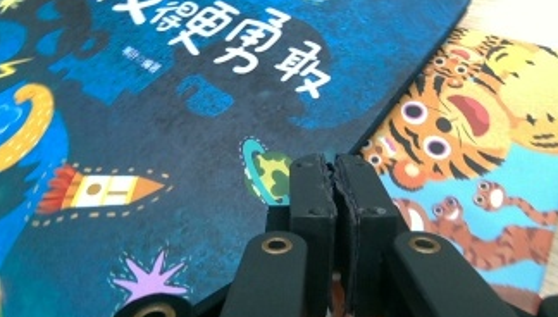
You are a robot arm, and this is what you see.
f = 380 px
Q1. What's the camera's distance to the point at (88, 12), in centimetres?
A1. 17.8 cm

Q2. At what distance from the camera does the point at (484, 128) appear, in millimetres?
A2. 117 mm

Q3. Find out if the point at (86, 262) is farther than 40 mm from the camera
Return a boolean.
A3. True

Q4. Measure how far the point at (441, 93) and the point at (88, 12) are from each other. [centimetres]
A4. 16.0 cm

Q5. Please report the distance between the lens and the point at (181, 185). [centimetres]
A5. 10.4 cm

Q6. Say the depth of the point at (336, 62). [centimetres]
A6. 12.8 cm

